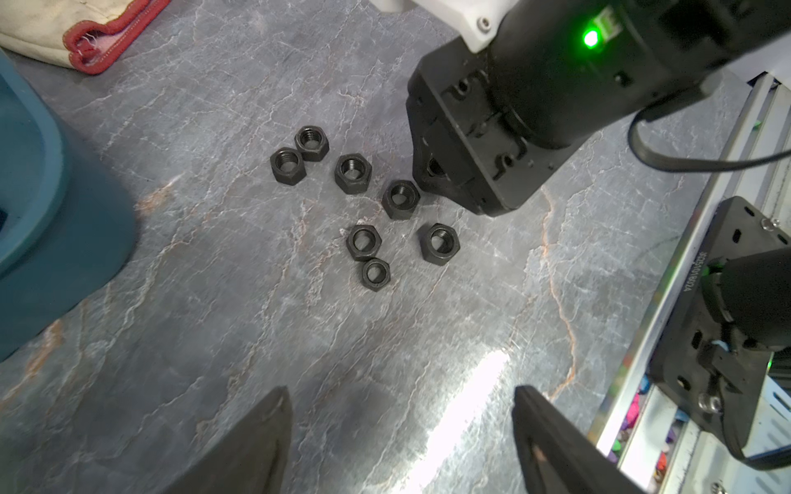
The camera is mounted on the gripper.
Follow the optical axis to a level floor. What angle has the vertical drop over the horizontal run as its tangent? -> About 70°.
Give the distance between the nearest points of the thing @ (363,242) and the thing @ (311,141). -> About 2.2 in.
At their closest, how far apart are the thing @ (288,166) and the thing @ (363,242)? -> About 2.0 in.
